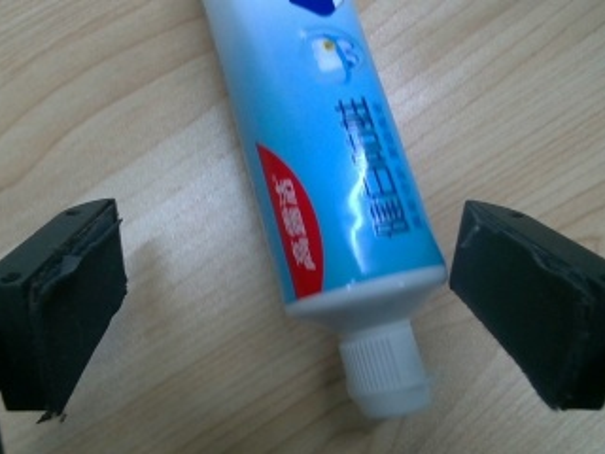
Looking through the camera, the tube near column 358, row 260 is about 0.08 m away.
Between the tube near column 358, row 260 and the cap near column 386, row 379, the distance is 0.03 m.
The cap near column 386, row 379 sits 0.09 m from the camera.
